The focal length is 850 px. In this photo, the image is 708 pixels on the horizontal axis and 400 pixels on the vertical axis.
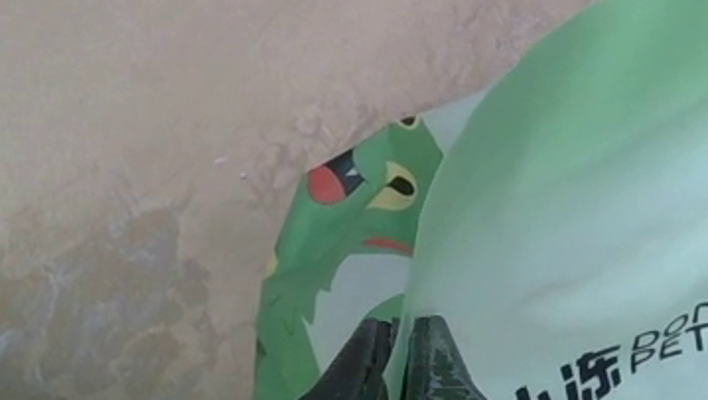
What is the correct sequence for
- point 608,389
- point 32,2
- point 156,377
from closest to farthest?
1. point 608,389
2. point 156,377
3. point 32,2

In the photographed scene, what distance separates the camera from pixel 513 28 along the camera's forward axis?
420mm

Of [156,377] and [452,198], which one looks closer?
[452,198]

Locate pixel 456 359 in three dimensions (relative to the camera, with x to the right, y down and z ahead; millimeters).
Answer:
(14, 22, 117)

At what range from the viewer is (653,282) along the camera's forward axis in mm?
170

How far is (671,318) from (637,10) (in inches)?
2.69

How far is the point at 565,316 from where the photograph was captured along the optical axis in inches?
6.58

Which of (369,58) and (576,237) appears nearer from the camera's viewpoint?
(576,237)

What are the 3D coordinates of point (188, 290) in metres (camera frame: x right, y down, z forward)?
(-0.067, 0.038, 0.362)

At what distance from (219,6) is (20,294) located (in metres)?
0.15

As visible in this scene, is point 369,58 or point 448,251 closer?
point 448,251

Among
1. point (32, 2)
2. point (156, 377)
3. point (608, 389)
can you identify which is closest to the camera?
point (608, 389)

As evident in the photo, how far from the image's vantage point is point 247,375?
35.3 cm

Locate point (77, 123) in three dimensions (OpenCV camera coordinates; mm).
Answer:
(-118, -33, 382)

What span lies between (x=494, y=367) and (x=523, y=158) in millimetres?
43

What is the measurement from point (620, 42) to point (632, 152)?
0.02 m

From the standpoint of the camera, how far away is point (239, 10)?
16.04 inches

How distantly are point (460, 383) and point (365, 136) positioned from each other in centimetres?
28.9

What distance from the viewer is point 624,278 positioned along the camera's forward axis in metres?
0.17

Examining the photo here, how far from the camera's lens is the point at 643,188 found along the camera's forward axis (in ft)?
0.53

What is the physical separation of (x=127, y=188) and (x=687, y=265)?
0.26 meters

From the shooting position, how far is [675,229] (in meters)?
0.17

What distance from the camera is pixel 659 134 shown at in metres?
0.16
